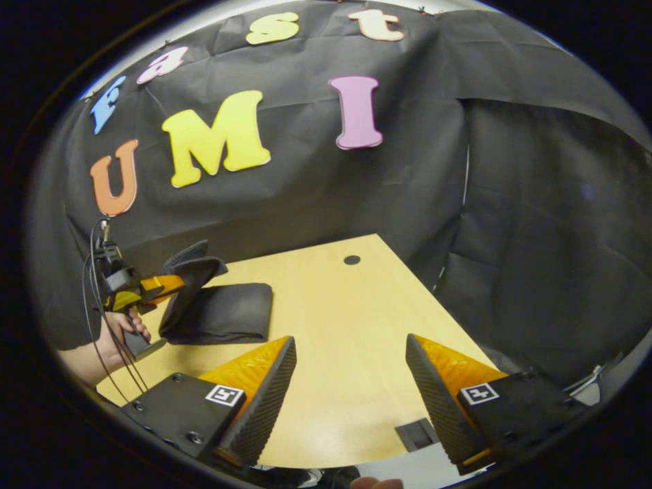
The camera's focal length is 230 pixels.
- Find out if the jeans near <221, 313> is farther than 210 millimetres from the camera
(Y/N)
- Y
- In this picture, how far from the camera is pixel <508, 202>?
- approximately 61.1 centimetres
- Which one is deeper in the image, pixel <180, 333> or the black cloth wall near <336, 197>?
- the black cloth wall near <336, 197>
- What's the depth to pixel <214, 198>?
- approximately 65.5 centimetres
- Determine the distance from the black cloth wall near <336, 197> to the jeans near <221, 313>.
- approximately 54.9 centimetres
